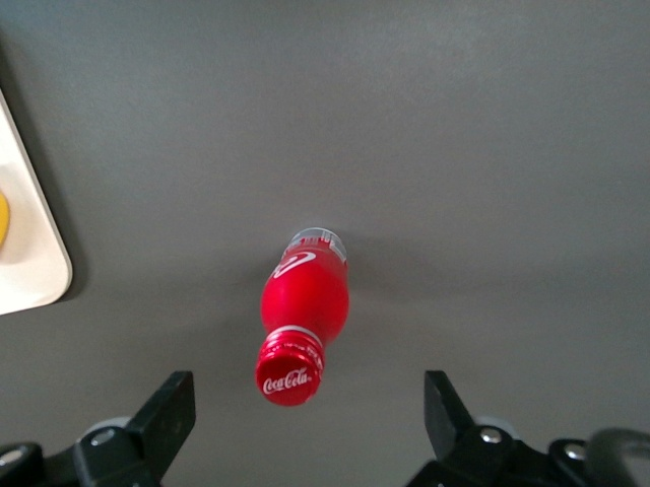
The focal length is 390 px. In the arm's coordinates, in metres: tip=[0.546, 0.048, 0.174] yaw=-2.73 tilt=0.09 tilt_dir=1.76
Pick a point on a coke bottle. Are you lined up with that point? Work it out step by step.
Coke bottle: pixel (302, 308)
Spot straight below the gripper: (305, 378)
Offset right in the picture ≈ -0.003 m
Offset up in the picture ≈ 0.018 m
Picture right, in the arm's axes = (cos(yaw), sin(yaw)) = (cos(-2.73), sin(-2.73)) = (-0.916, -0.400)
Picture up, in the arm's axes = (-sin(yaw), cos(yaw)) = (0.400, -0.916)
Move = offset right * picture right + offset up * picture up = -0.003 * (-0.916, -0.400) + 0.018 * (0.400, -0.916) = (0.010, -0.015) m
Target = tip + move = (0.546, 0.048) + (0.010, -0.015) = (0.556, 0.033) m
Length of the move = sqrt(0.010^2 + (-0.015)^2) = 0.018 m
Lined up (within 0.02 m)? 0.018 < 0.02, so yes
